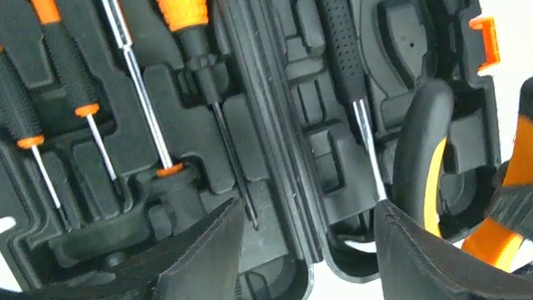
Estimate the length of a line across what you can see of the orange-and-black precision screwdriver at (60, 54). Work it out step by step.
True size ≈ 1.4 cm
Edge pixels: (50, 59), (78, 48)
Size in the image = √((78 − 50)² + (59 − 48)²) = 30 px
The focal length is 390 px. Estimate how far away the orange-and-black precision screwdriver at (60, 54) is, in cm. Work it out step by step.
Depth = focal length × true size / size in the image = 390 × 1.4 / 30 = 18.2 cm
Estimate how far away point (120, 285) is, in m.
0.070
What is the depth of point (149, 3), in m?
0.201
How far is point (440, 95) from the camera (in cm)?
14.5
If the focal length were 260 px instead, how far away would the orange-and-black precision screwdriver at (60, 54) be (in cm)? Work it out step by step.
Depth = focal length × true size / size in the image = 260 × 1.4 / 30 = 12.1 cm
